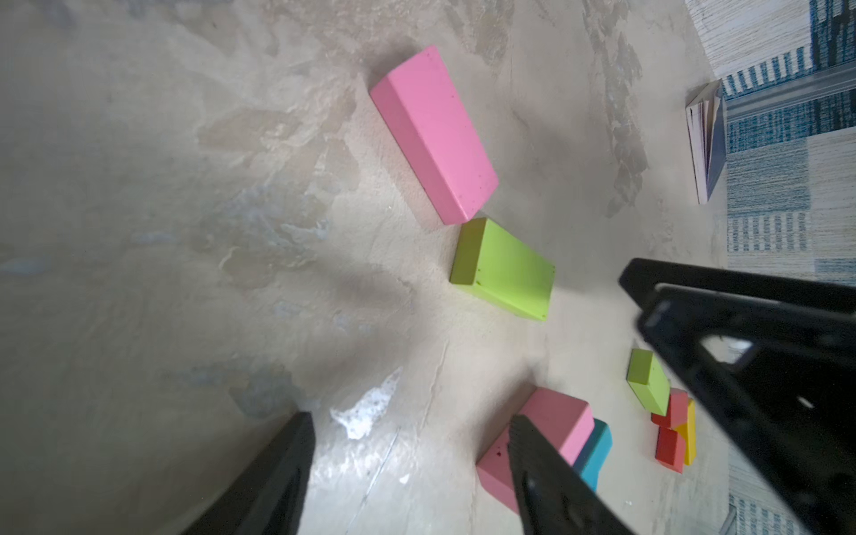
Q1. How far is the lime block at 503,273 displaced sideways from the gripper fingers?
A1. Right: 3.8 cm

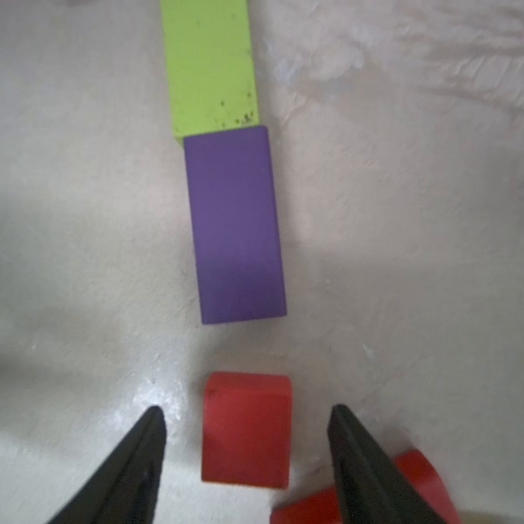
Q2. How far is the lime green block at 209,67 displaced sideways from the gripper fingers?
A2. Left: 1.4 cm

